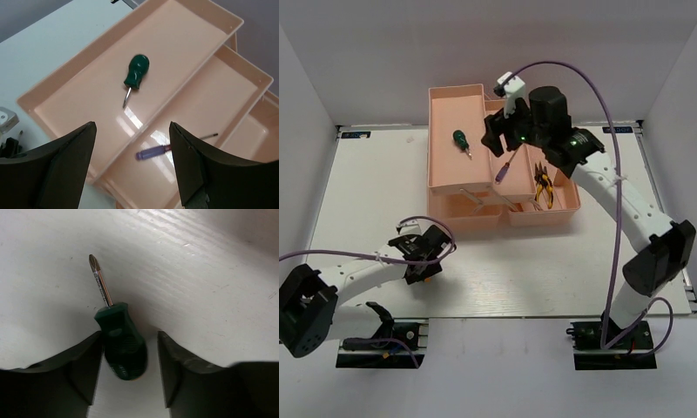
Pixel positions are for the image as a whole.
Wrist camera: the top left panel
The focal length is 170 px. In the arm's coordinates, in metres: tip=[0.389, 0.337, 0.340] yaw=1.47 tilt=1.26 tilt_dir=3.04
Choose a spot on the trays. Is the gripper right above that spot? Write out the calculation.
Trays: at (132, 126)
Going straight down, the gripper lands at: (133, 152)
Gap right in the image: about -0.003 m
Gap up in the image: about 0.033 m
Image right, in the arm's axes = (cos(yaw), sin(yaw)) = (cos(1.47), sin(1.47)) = (0.101, 0.995)
Image up, in the arm's axes = (-sin(yaw), cos(yaw)) = (-0.995, 0.101)
Move = gap right * image right + gap up * image up = -0.003 * (0.101, 0.995) + 0.033 * (-0.995, 0.101) = (-0.033, 0.000) m
New position = tip + move = (0.389, 0.337) + (-0.033, 0.000) = (0.356, 0.337) m
Distance to move = sqrt((-0.033)^2 + 0.000^2) = 0.033 m
Lined up (within 0.02 m)? 0.033 >= 0.02, so no
